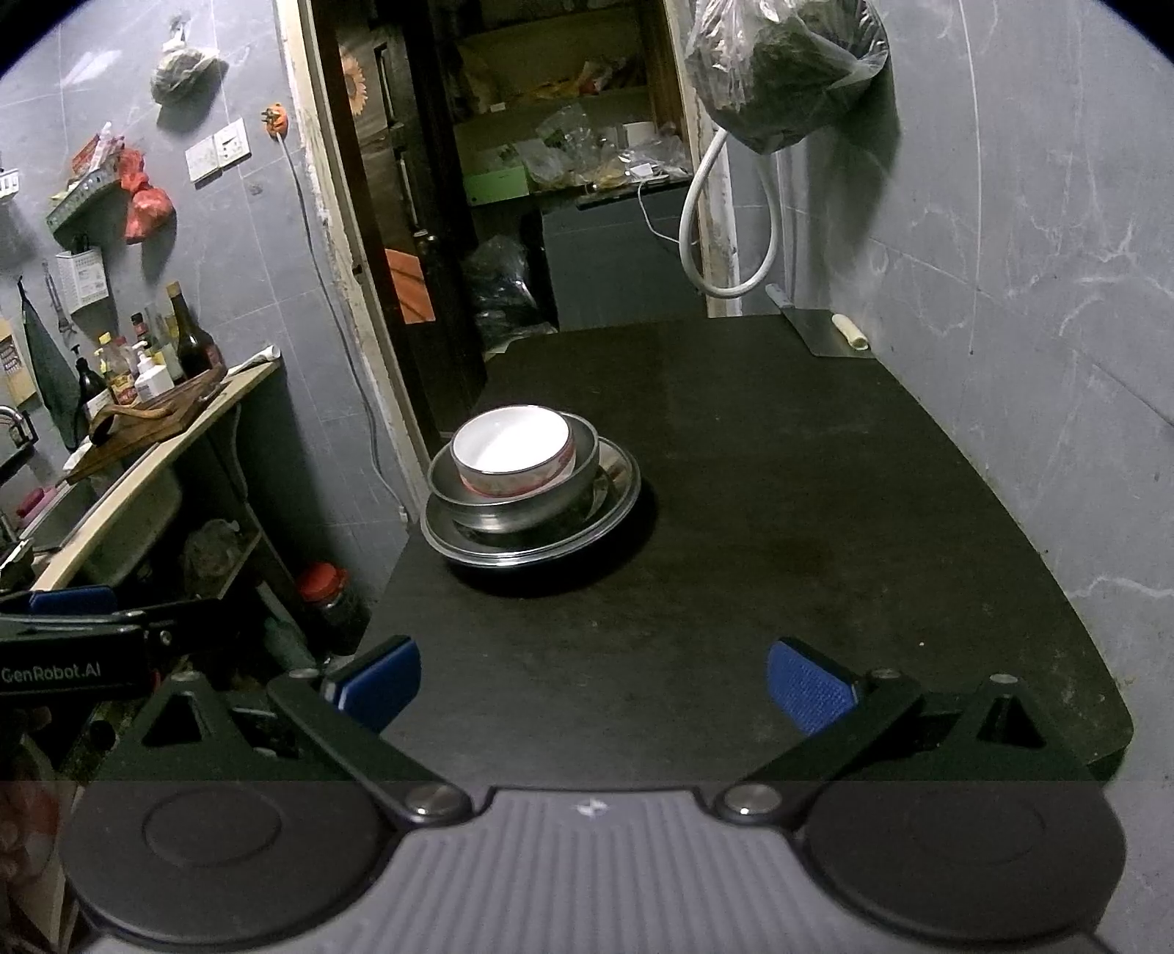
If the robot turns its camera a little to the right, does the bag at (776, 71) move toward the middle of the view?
yes
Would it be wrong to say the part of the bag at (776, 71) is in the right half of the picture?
no
